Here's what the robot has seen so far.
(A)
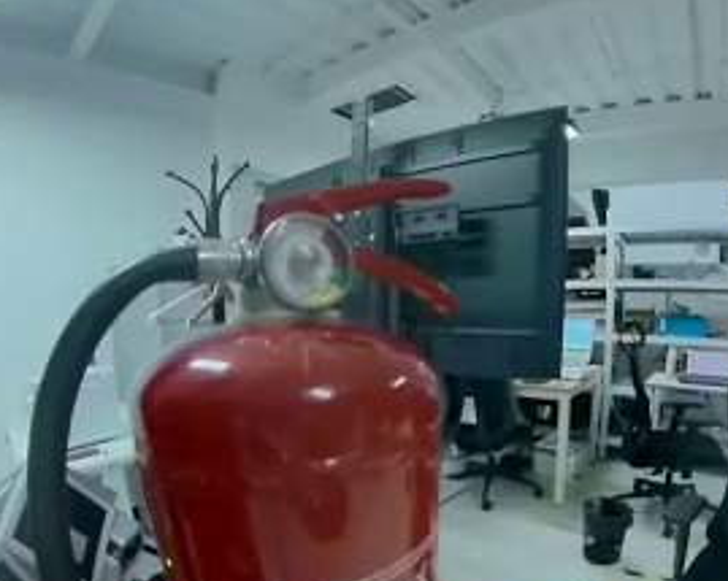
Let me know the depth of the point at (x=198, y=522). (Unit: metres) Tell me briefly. Somewhere near 0.11 m.
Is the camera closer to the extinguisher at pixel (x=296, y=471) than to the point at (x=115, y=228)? Yes
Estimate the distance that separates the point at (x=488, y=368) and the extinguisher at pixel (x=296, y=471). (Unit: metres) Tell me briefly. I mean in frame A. About 0.93 m, straight-line.
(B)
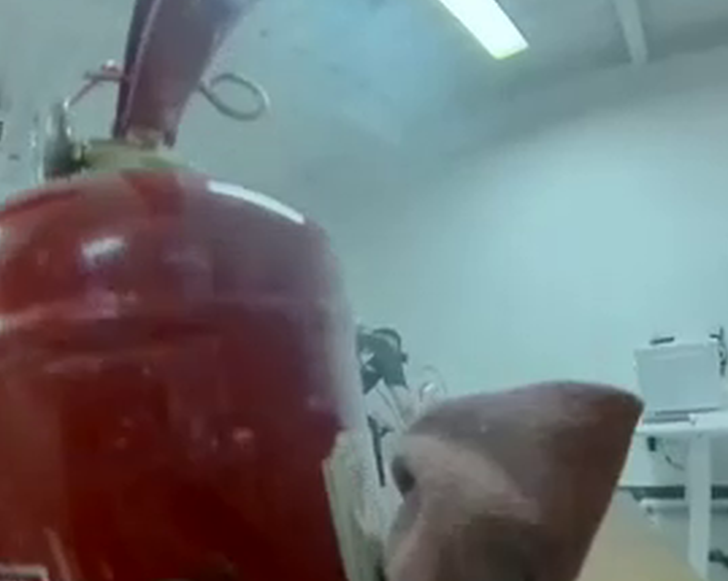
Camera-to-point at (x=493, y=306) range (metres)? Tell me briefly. 2.58 m or so.
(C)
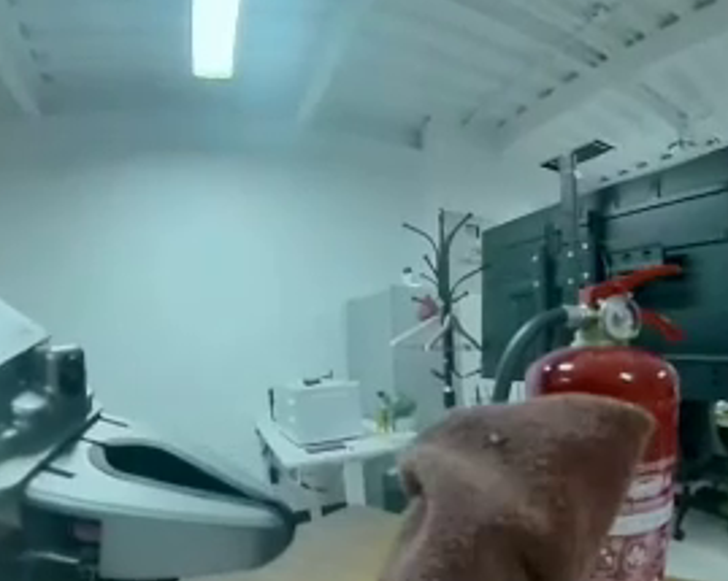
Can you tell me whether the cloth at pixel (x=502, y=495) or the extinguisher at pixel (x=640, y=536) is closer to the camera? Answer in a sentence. The cloth is closest.
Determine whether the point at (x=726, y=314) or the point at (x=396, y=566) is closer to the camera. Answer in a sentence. The closer one is the point at (x=396, y=566).
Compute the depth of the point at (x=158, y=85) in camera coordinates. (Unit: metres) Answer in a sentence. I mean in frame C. The point at (x=158, y=85) sits about 2.54 m away.
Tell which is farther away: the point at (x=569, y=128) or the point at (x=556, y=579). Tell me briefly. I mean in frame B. The point at (x=569, y=128), by depth.
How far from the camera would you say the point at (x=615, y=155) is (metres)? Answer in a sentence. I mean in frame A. It's about 3.14 m away.
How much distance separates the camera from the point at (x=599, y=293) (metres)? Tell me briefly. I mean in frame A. 2.90 m, roughly.
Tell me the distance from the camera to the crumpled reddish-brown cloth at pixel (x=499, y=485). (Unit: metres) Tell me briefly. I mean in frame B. About 0.09 m from the camera.
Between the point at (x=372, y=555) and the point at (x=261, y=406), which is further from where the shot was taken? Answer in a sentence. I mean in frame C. The point at (x=261, y=406) is deeper.
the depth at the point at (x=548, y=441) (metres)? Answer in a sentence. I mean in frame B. It's about 0.09 m away.
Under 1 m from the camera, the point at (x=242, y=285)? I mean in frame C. No
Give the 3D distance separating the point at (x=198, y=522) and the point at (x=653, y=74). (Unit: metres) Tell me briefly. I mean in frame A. Just about 3.43 m.
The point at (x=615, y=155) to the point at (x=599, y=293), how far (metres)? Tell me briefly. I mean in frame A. approx 1.27 m
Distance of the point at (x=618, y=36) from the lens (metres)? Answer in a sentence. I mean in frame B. Its depth is about 2.10 m.
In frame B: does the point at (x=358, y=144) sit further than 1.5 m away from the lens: Yes
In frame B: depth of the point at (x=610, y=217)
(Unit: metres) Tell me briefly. Maybe 2.13 m.
